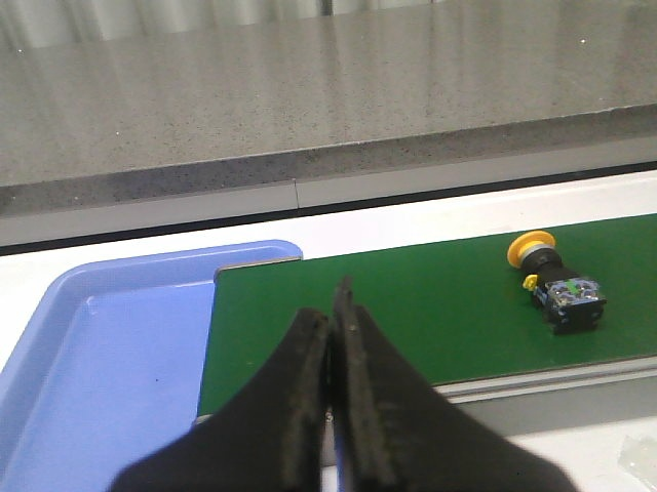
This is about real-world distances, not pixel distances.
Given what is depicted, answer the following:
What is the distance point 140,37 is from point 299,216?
705 mm

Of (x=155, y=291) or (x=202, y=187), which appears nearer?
(x=155, y=291)

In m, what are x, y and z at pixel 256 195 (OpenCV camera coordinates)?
(-0.090, -0.034, 0.620)

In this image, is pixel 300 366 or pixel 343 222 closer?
pixel 300 366

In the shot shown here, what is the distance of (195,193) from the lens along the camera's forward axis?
1.992 feet

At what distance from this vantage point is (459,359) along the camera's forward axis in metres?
0.352

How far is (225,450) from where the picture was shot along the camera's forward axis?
64mm

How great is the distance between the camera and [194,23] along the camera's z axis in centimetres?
112.3

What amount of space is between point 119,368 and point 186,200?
0.224 m

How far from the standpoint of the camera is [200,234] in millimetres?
626

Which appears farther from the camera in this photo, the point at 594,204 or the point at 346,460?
the point at 594,204

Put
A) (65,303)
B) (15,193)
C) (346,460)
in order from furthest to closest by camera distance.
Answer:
(15,193), (65,303), (346,460)

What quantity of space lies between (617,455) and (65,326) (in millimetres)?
491

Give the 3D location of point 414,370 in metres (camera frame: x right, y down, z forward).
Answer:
(0.014, 0.025, 0.085)

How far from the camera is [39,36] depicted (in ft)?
3.593

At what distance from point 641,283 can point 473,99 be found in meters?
0.335

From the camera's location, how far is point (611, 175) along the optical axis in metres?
0.650

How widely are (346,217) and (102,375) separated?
318 mm

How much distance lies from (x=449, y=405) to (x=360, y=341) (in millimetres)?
23

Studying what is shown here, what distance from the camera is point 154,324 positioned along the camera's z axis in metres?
0.500

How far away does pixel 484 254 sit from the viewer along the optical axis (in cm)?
43.8

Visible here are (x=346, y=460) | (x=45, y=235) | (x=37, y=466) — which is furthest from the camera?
(x=45, y=235)

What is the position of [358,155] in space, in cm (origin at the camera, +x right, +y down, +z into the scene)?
(3.5, -8.1, 59.6)
